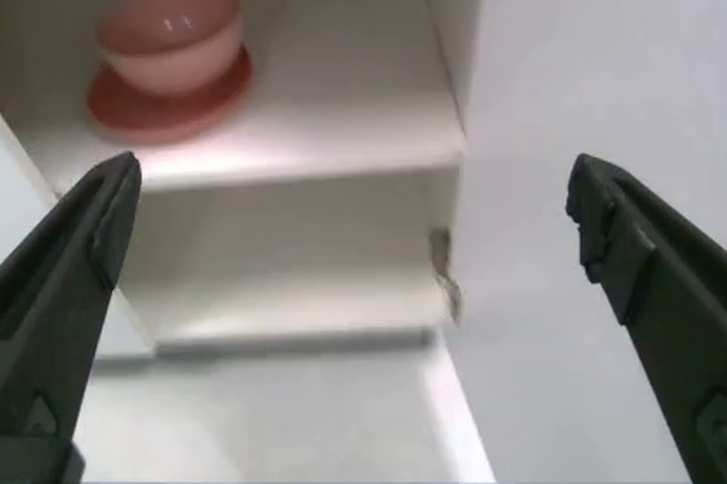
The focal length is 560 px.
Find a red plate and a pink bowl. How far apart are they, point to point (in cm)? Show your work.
Red plate: pixel (135, 116), depth ~ 49.9 cm
Pink bowl: pixel (173, 28), depth ~ 56.0 cm
Offset across the image ~ 9.7 cm
Depth offset = 56.0 - 49.9 = 6.1 cm
Straight-line distance = sqrt(offset across the image**2 + depth offset**2) = sqrt(9.7**2 + 6.1**2) = 11.5 cm
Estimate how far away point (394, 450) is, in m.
0.667
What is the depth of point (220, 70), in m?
0.516
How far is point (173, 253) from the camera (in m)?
0.736
